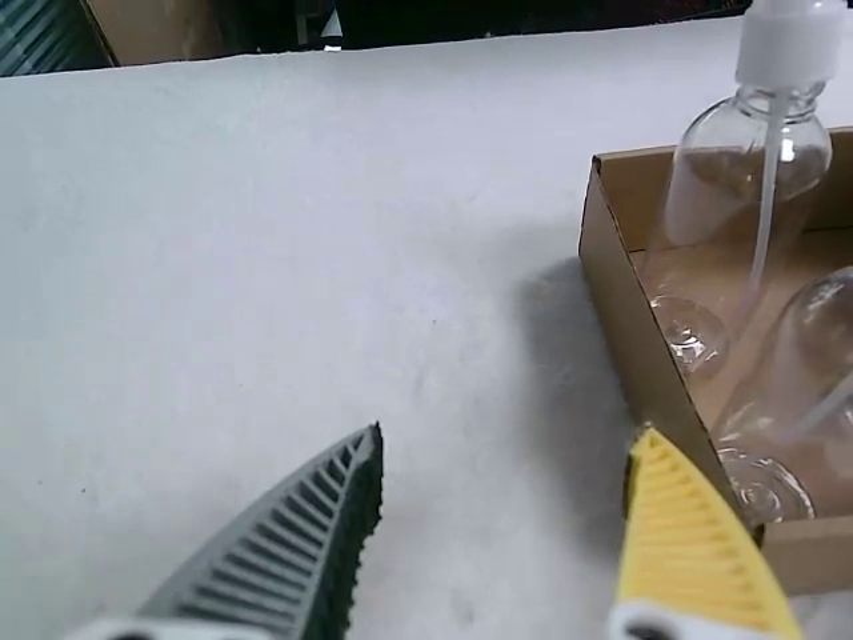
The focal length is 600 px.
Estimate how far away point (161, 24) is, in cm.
119.3
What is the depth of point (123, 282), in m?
0.318
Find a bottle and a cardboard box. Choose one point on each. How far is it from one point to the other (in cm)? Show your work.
Bottle: pixel (751, 160), depth ≈ 17.9 cm
Cardboard box: pixel (809, 552), depth ≈ 16.7 cm
Offset in the image plane ≈ 11.2 cm
Depth offset = 17.9 - 16.7 = 1.2 cm
Total distance = sqrt(offset in the image plane^2 + depth offset^2) = sqrt(11.2^2 + 1.2^2) = 11.3 cm
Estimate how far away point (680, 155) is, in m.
0.196
